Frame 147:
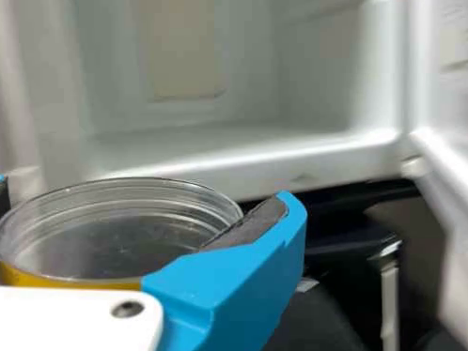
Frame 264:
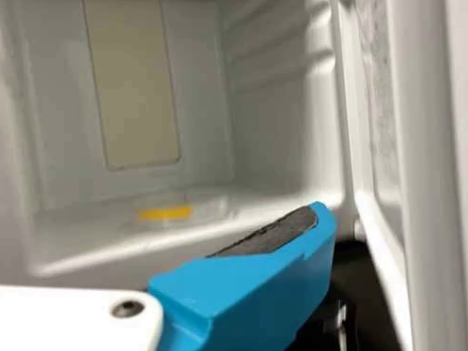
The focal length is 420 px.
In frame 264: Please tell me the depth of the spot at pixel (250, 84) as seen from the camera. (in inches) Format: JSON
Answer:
{"estimate_in": 21.8}
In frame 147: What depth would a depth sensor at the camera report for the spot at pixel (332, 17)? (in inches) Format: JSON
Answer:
{"estimate_in": 17.5}
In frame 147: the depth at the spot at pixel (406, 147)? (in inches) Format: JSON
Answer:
{"estimate_in": 14.3}
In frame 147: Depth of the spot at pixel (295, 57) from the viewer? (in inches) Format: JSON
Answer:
{"estimate_in": 21.6}
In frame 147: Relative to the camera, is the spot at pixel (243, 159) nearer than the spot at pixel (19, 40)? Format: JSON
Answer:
{"estimate": false}
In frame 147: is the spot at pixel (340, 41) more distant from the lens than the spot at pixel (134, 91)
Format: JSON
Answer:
{"estimate": false}
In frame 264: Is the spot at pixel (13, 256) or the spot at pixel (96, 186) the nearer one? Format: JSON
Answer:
{"estimate": "spot at pixel (13, 256)"}
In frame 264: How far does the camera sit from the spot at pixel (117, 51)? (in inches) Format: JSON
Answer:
{"estimate_in": 22.4}
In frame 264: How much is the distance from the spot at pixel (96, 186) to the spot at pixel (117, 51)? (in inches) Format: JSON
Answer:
{"estimate_in": 7.1}
